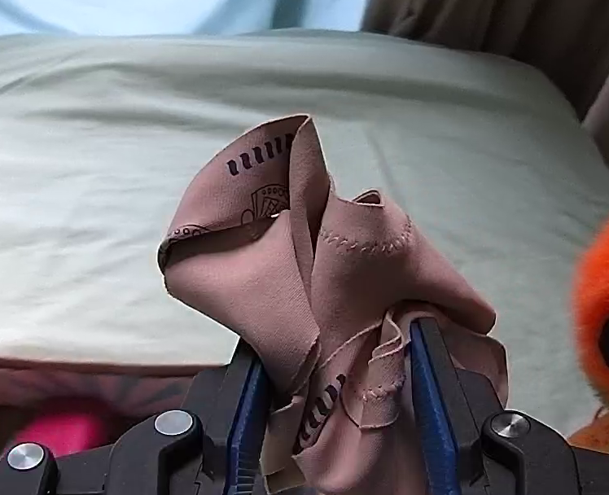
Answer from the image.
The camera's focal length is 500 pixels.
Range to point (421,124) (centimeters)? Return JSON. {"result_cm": 68}
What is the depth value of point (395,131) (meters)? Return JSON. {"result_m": 0.66}
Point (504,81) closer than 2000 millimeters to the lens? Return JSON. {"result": true}
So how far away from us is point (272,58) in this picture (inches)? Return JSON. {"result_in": 26}
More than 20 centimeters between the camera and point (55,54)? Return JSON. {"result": true}
